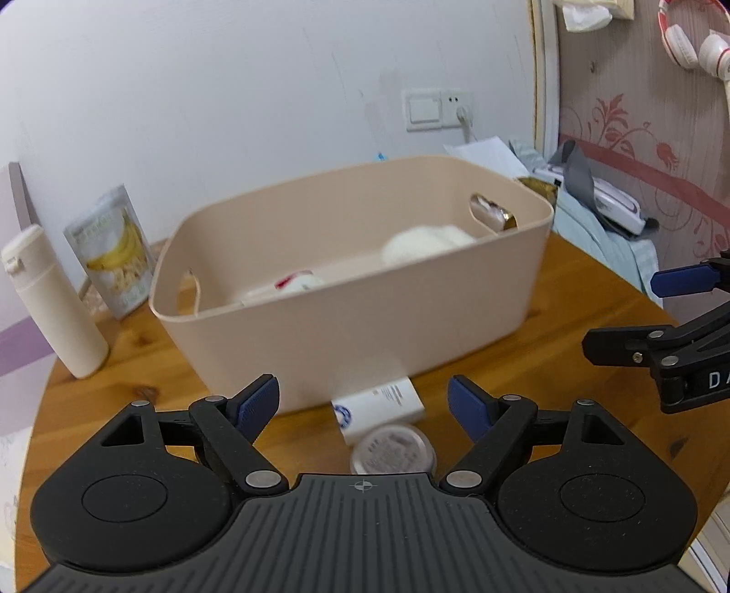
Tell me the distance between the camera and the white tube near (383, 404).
about 0.232 meters

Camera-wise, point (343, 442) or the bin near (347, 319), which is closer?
the bin near (347, 319)

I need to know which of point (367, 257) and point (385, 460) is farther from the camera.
point (367, 257)

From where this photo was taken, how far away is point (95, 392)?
about 0.275 meters

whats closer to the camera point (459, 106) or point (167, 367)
point (167, 367)

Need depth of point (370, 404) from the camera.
about 0.233 meters

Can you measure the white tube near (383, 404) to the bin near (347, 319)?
about 0.079 meters

